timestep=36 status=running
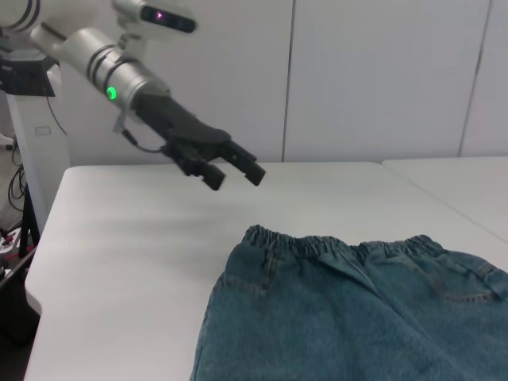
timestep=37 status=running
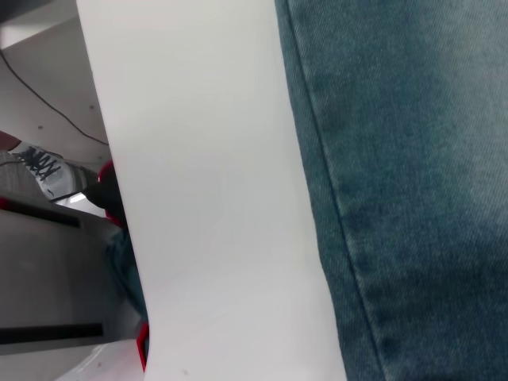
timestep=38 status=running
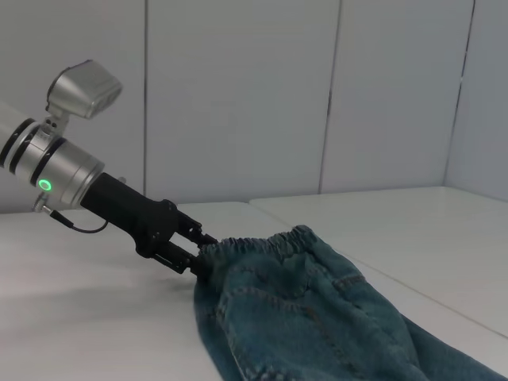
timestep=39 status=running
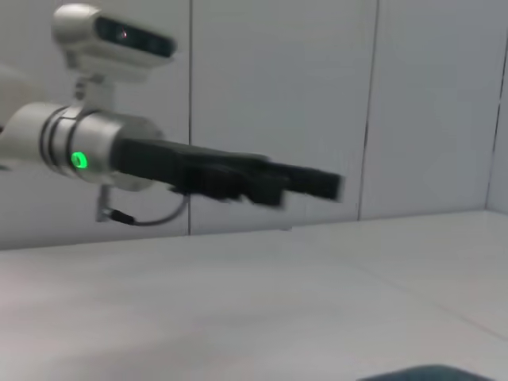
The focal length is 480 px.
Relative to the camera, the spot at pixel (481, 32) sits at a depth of 103.0 cm.
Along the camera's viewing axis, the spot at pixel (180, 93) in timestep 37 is 25.0 cm out.
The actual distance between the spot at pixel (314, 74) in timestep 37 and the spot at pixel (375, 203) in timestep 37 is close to 6.5 cm.
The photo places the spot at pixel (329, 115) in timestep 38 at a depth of 96.8 cm.
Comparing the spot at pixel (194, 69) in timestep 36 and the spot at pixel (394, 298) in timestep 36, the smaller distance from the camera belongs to the spot at pixel (394, 298) in timestep 36.
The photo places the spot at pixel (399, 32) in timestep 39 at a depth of 94.9 cm.
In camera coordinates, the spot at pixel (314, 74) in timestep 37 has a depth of 21.8 cm.
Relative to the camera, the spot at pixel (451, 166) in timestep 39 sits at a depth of 108.9 cm.
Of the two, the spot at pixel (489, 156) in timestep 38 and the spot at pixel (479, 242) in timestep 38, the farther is the spot at pixel (489, 156) in timestep 38.
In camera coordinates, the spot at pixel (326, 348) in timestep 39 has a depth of 47.9 cm.
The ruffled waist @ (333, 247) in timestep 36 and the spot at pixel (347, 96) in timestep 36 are 43.6 cm apart.
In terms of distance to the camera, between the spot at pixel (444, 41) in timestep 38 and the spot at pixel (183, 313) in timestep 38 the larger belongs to the spot at pixel (444, 41) in timestep 38.
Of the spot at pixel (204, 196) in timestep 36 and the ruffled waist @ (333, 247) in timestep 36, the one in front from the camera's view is the ruffled waist @ (333, 247) in timestep 36.
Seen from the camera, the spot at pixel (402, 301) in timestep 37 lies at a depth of 19.3 cm.
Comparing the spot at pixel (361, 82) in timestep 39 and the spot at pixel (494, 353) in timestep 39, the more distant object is the spot at pixel (361, 82) in timestep 39.
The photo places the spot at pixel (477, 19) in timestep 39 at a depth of 102.0 cm.
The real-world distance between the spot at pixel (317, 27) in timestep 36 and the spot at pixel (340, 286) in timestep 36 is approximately 51.2 cm.
